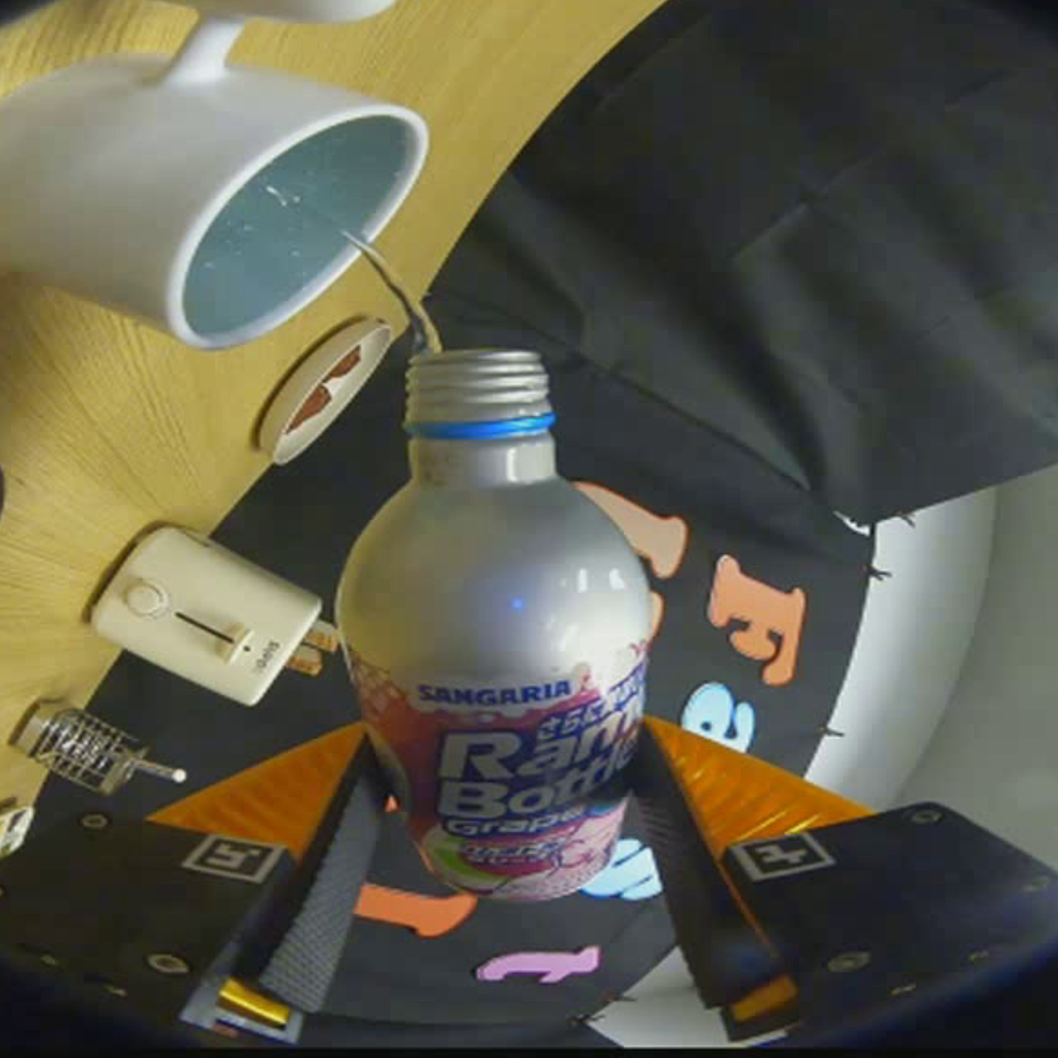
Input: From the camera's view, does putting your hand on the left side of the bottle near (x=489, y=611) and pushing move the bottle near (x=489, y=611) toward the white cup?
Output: no
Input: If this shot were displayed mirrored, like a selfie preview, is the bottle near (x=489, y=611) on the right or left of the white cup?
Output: left
